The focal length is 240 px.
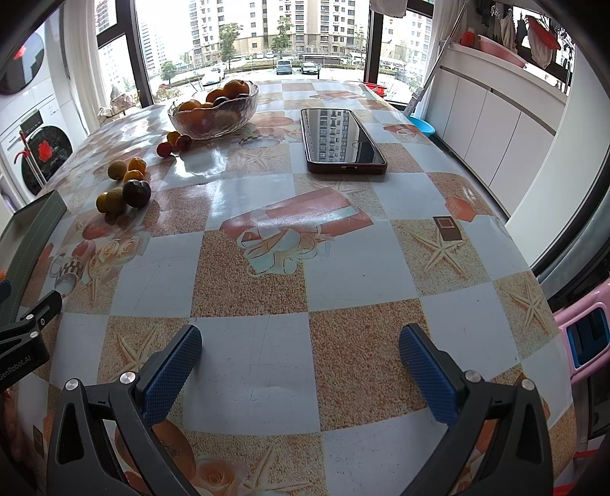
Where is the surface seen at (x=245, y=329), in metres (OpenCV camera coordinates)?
(-0.026, 0.034, 0.111)

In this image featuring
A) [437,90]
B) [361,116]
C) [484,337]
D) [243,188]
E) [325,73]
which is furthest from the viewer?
[325,73]

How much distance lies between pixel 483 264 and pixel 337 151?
156 mm

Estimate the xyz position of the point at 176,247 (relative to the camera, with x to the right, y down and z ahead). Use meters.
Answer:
(-0.082, -0.009, 0.142)

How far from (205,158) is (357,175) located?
0.151 m

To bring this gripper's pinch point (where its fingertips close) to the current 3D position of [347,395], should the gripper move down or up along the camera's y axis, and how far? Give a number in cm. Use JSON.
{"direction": "down", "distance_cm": 2.4}

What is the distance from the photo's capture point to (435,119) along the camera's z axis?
1278mm

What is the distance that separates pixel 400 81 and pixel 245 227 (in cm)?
222.5

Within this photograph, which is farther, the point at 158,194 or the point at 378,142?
the point at 378,142

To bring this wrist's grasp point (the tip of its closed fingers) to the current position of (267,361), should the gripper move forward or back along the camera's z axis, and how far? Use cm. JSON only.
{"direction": "back", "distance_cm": 2.8}

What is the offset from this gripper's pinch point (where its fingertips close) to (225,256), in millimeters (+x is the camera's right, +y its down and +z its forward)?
(-45, -39, 8)

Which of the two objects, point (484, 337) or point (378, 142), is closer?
point (484, 337)

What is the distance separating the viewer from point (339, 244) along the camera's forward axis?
0.466 feet

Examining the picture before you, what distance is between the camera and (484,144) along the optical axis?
90.1 cm

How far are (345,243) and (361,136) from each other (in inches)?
5.80

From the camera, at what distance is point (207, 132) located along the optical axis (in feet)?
0.750

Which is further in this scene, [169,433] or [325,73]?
[325,73]

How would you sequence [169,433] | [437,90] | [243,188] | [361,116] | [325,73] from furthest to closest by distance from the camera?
[325,73], [437,90], [361,116], [243,188], [169,433]

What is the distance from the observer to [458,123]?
1.062 meters

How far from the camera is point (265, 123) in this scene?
26.1 cm

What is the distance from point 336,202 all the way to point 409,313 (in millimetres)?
92

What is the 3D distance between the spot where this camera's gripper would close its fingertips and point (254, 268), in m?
0.042

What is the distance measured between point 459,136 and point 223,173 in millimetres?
1603

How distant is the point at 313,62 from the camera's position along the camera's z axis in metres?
2.076

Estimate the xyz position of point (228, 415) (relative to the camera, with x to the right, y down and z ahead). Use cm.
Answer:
(-3.2, 7.0, 8.5)

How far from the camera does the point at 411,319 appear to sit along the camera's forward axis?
11.1 cm

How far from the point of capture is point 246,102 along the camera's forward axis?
21.9 cm
